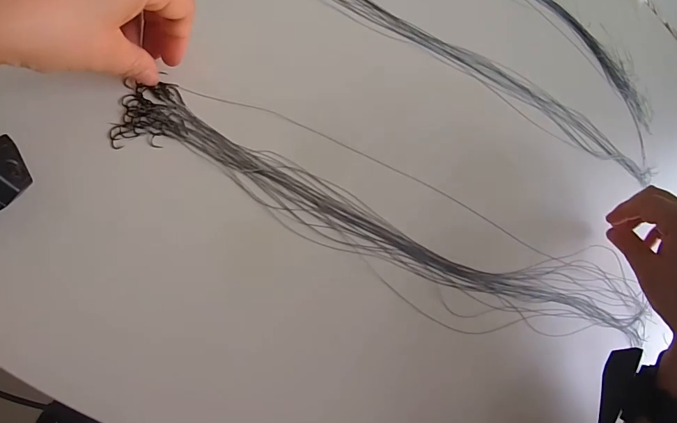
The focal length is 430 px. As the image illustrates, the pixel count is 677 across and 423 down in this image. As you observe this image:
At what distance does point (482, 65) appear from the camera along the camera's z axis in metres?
0.30

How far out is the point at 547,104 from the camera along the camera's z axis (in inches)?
12.59

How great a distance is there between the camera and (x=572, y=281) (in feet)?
1.03

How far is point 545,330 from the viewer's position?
11.56 inches

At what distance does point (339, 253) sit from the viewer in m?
0.24
